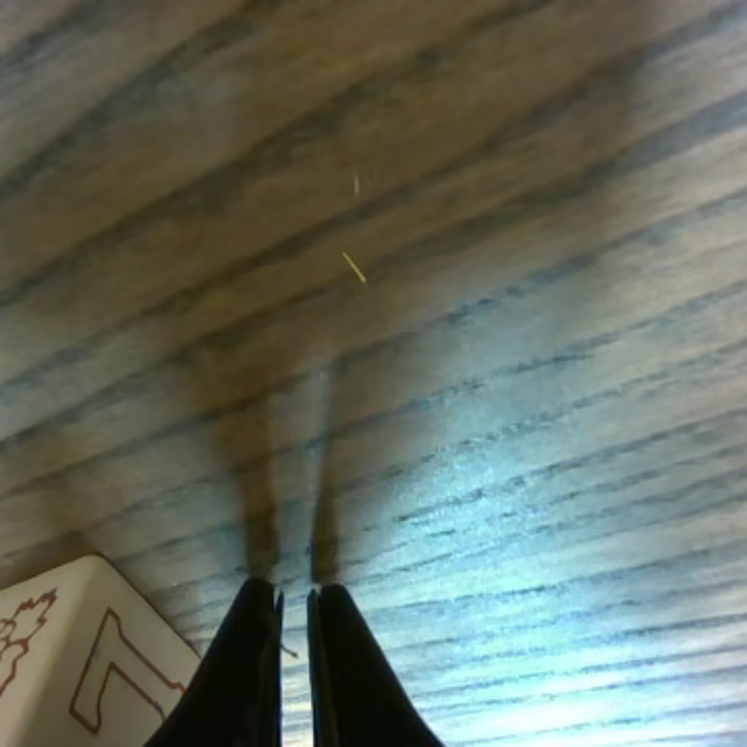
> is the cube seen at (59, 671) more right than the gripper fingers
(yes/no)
No.
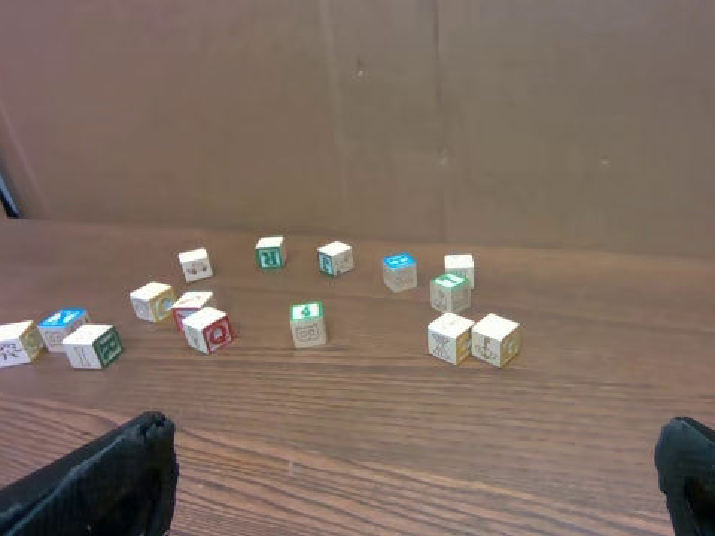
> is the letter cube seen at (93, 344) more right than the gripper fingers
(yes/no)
No.
